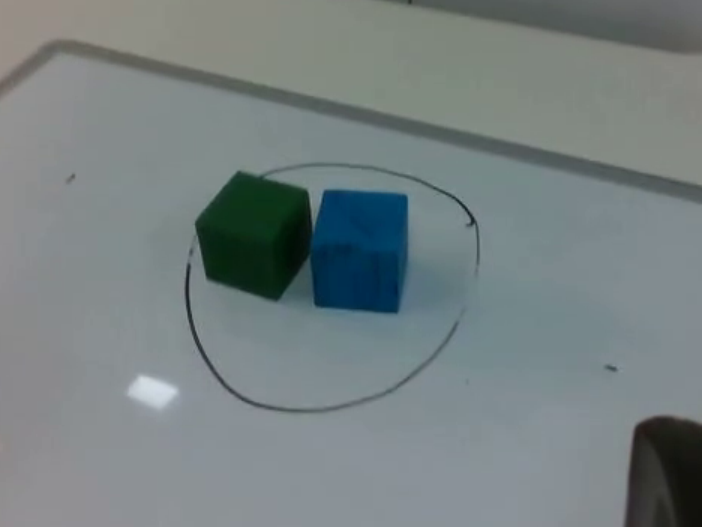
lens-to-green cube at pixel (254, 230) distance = 507 millimeters.
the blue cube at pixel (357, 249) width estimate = 51 millimeters.
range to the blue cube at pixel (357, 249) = 491 millimeters.
